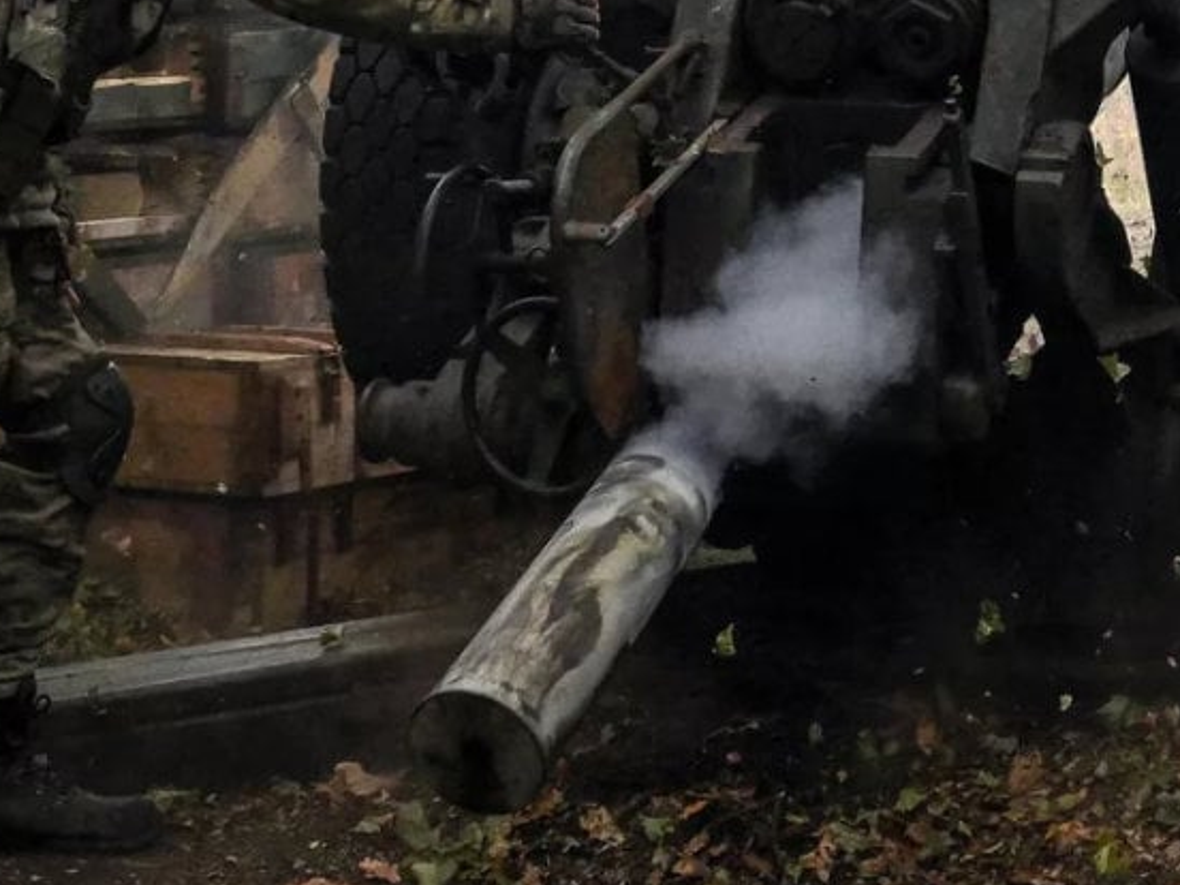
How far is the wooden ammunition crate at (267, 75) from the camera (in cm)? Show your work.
Opposite edges: (220, 130), (319, 32)
Physical size ≈ 35.6 cm
Size in the image = √((319 − 220)² + (130 − 32)²) = 139 px
Focal length ≈ 2670 px
Depth = focal length × physical size / size in the image = 2670 × 35.6 / 139 = 683.8 cm
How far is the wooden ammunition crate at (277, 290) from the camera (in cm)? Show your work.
Opposite edges: (215, 291), (326, 290)
Physical size ≈ 29.0 cm
Size in the image = √((326 − 215)² + (291 − 290)²) = 111 px
Depth = focal length × physical size / size in the image = 2670 × 29.0 / 111 = 697.6 cm
